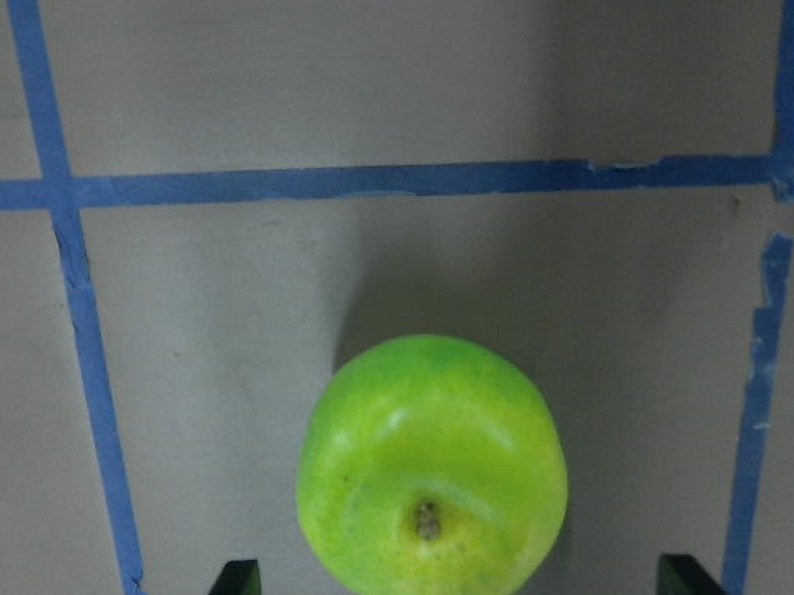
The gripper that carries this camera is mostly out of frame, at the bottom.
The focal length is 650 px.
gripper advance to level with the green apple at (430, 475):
1.7 centimetres
